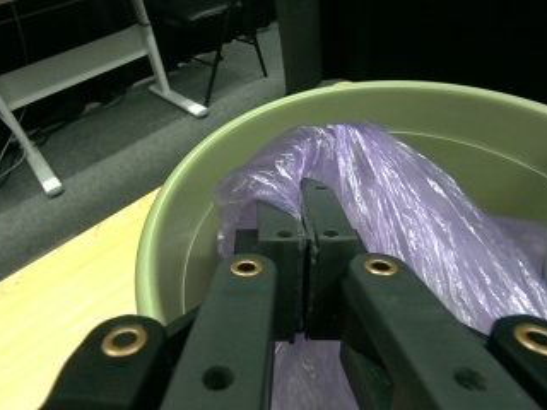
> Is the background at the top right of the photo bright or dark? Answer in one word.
Dark
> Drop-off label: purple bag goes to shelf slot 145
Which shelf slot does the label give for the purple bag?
Slot 145
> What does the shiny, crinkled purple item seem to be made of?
It seems to be made of thin plastic.
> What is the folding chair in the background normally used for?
Sitting on
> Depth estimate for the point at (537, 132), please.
About 19.4 cm
